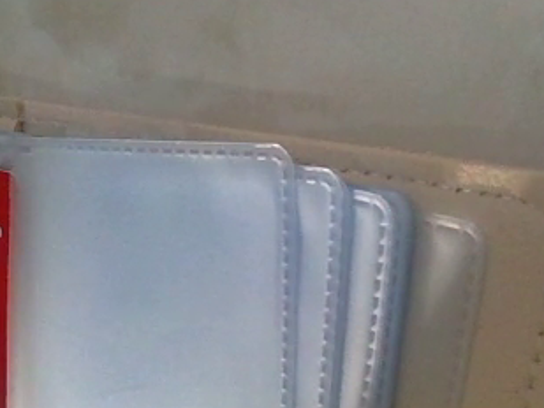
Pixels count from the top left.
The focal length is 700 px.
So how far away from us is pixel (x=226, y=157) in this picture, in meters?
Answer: About 0.09 meters
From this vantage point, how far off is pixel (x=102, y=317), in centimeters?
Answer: About 11 centimeters
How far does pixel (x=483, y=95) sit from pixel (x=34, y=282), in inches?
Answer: About 3 inches
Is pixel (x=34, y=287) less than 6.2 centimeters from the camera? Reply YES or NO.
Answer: NO
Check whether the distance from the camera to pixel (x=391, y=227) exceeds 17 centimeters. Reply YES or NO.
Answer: NO
